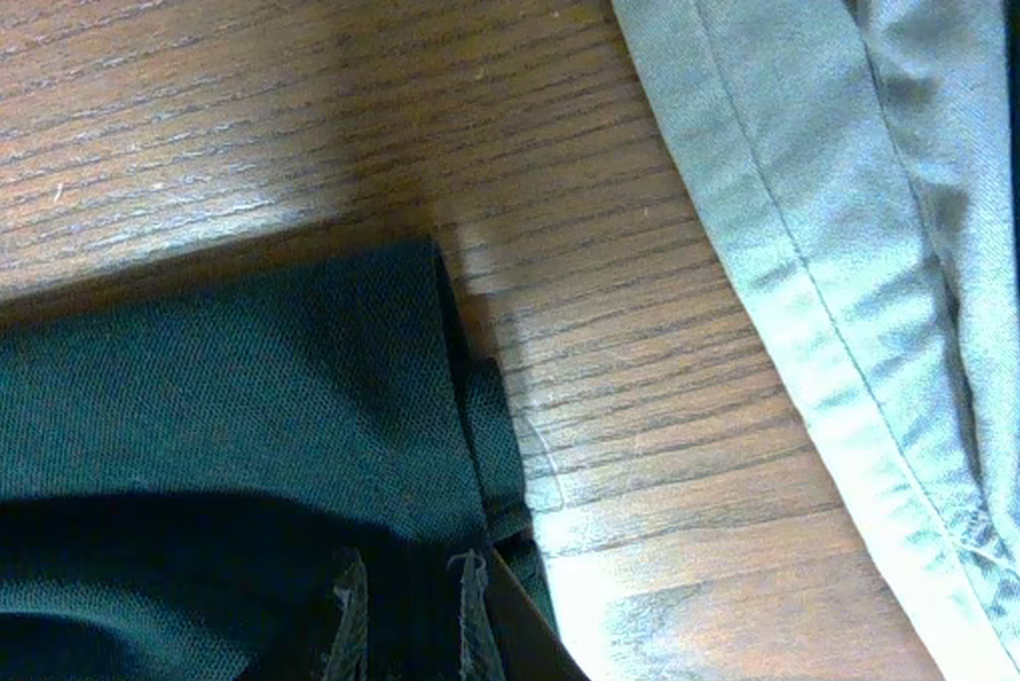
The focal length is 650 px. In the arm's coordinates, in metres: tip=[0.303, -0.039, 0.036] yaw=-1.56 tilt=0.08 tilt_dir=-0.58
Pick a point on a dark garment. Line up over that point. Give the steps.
Dark garment: at (93, 493)
Where the gripper would land: (407, 469)
Gap right in the picture: about -0.066 m
Gap up in the picture: about -0.009 m
Picture right, in the arm's axes = (cos(yaw), sin(yaw)) = (cos(-1.56), sin(-1.56)) = (0.011, -1.000)
Picture up, in the arm's axes = (-sin(yaw), cos(yaw)) = (1.000, 0.011)
Move = gap right * picture right + gap up * picture up = -0.066 * (0.011, -1.000) + (-0.009) * (1.000, 0.011) = (-0.010, 0.066) m
Goal = tip + move = (0.303, -0.039) + (-0.010, 0.066) = (0.293, 0.027) m
Distance to move = sqrt((-0.010)^2 + 0.066^2) = 0.067 m
Lined up before moving (within 0.02 m)? 0.067 >= 0.02, so no
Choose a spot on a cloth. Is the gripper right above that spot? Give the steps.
Cloth: at (830, 99)
Where the gripper would land: (407, 469)
Gap right in the picture: about 0.072 m
Gap up in the picture: about 0.068 m
Picture right, in the arm's axes = (cos(yaw), sin(yaw)) = (cos(-1.56), sin(-1.56)) = (0.011, -1.000)
Picture up, in the arm's axes = (-sin(yaw), cos(yaw)) = (1.000, 0.011)
Move = gap right * picture right + gap up * picture up = 0.072 * (0.011, -1.000) + 0.068 * (1.000, 0.011) = (0.069, -0.071) m
Goal = tip + move = (0.303, -0.039) + (0.069, -0.071) = (0.372, -0.110) m
Distance to move = sqrt(0.069^2 + (-0.071)^2) = 0.099 m
Lined up (within 0.02 m)? 0.099 >= 0.02, so no
